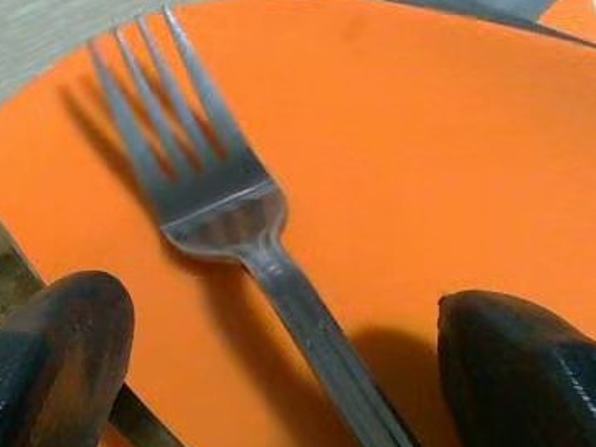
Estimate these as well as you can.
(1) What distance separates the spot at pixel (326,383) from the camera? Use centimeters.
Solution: 10.6 cm
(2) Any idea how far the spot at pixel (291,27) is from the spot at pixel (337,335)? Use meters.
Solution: 0.085 m
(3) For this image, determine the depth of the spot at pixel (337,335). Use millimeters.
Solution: 111 mm
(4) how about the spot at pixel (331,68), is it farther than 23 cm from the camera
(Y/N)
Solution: N
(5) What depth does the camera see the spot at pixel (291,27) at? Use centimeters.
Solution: 16.4 cm
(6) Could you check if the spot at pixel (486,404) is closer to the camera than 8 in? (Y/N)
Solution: Y
